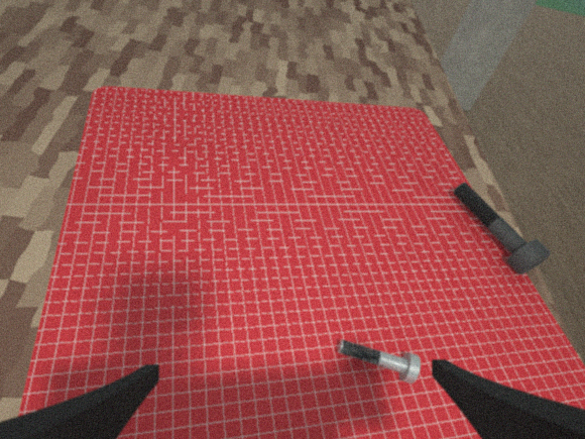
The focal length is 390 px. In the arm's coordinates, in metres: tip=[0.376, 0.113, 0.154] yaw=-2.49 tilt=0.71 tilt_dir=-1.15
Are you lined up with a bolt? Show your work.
Bolt: at (384, 360)
Going straight down, the gripper lands at: (264, 426)
Offset right in the image ≈ 0.075 m
Offset up in the image ≈ 0.039 m
Image right, in the arm's axes = (cos(yaw), sin(yaw)) = (cos(-2.49), sin(-2.49)) = (-0.795, -0.606)
Image up, in the arm's axes = (-sin(yaw), cos(yaw)) = (0.606, -0.795)
Move = offset right · image right + offset up · image up = 0.075 · (-0.795, -0.606) + 0.039 · (0.606, -0.795) = (-0.036, -0.076) m
New position = tip + move = (0.376, 0.113) + (-0.036, -0.076) = (0.340, 0.037) m
Length of the move = √((-0.036)² + (-0.076)²) = 0.084 m
Lined up (within 0.02 m)? 0.084 ≥ 0.02, so no
